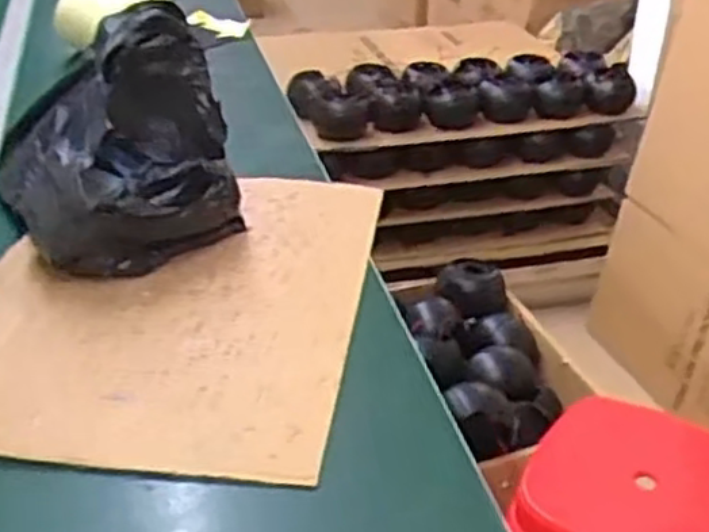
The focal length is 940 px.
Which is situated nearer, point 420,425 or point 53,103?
point 420,425

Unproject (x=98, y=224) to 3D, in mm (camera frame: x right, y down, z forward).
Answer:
(-235, -39, 873)

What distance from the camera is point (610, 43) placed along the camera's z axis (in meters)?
2.71

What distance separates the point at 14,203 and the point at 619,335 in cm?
140.5

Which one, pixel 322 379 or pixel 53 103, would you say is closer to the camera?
pixel 322 379

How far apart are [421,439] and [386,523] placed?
3.64 inches

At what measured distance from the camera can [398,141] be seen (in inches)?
79.33

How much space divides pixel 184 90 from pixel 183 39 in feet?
0.20

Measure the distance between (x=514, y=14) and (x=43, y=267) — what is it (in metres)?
2.01

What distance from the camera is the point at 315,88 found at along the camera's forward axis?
1973mm

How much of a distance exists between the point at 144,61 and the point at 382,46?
1487 mm

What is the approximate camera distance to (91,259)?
35.12 inches

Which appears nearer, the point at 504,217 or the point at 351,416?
the point at 351,416

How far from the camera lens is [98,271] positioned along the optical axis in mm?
905

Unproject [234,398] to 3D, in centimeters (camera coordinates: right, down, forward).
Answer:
(-9.6, 10.6, 76.7)

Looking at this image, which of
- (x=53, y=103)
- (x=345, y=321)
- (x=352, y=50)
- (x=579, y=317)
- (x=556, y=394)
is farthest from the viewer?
(x=352, y=50)

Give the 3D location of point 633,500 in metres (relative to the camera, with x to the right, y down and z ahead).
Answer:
(0.323, 0.270, 1.081)

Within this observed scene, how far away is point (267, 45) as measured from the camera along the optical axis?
2483 millimetres

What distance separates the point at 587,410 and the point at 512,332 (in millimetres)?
408

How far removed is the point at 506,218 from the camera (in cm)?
218.6

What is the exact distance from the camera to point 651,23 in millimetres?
2145

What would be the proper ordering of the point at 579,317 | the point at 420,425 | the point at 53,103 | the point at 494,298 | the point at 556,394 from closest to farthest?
the point at 420,425
the point at 53,103
the point at 556,394
the point at 494,298
the point at 579,317

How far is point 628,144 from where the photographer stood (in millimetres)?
2144
